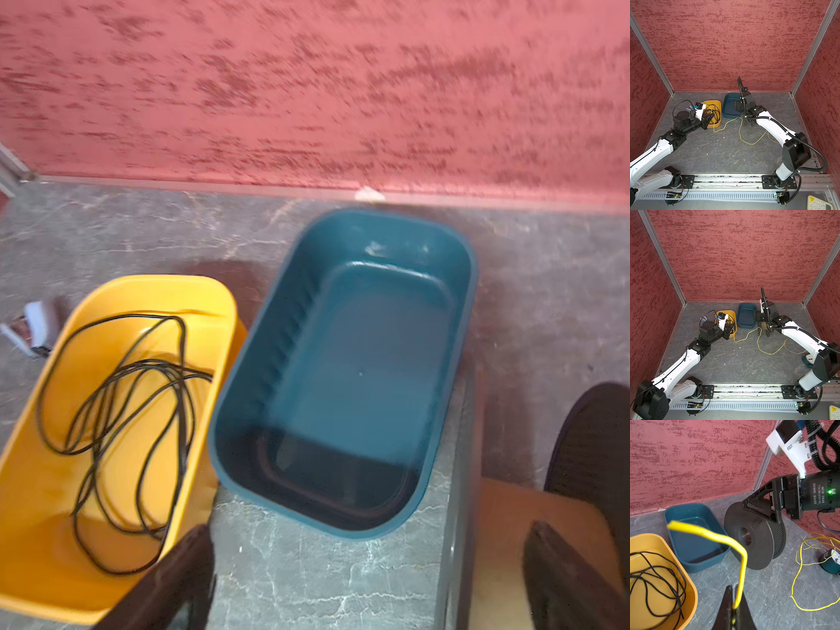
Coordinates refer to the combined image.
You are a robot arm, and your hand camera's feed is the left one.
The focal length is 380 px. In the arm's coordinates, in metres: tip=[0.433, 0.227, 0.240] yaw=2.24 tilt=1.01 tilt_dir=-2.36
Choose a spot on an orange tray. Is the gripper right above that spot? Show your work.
Orange tray: pixel (1, 530)
Going straight down, the gripper lands at: (412, 563)
Offset right in the picture: about -0.310 m
Offset up in the picture: about 0.024 m
Picture right, in the arm's axes = (cos(yaw), sin(yaw)) = (cos(2.24), sin(2.24)) = (-0.620, 0.784)
Picture up, in the arm's axes = (-sin(yaw), cos(yaw)) = (-0.784, -0.620)
Move = offset right * picture right + offset up * picture up = -0.310 * (-0.620, 0.784) + 0.024 * (-0.784, -0.620) = (0.173, -0.258) m
New position = tip + move = (0.433, 0.227) + (0.173, -0.258) = (0.606, -0.031) m
Length of the move = sqrt(0.173^2 + (-0.258)^2) = 0.311 m
Lined up (within 0.02 m)? 0.311 >= 0.02, so no
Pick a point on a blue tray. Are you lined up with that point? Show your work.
Blue tray: pixel (466, 277)
Going straight down, the gripper lands at: (412, 563)
Offset right in the picture: about 0.064 m
Offset up in the picture: about 0.193 m
Picture right, in the arm's axes = (cos(yaw), sin(yaw)) = (cos(2.24), sin(2.24)) = (-0.620, 0.784)
Picture up, in the arm's axes = (-sin(yaw), cos(yaw)) = (-0.784, -0.620)
Move = offset right * picture right + offset up * picture up = 0.064 * (-0.620, 0.784) + 0.193 * (-0.784, -0.620) = (-0.191, -0.069) m
New position = tip + move = (0.433, 0.227) + (-0.191, -0.069) = (0.242, 0.158) m
Length of the move = sqrt((-0.191)^2 + (-0.069)^2) = 0.203 m
Lined up (within 0.02 m)? 0.203 >= 0.02, so no
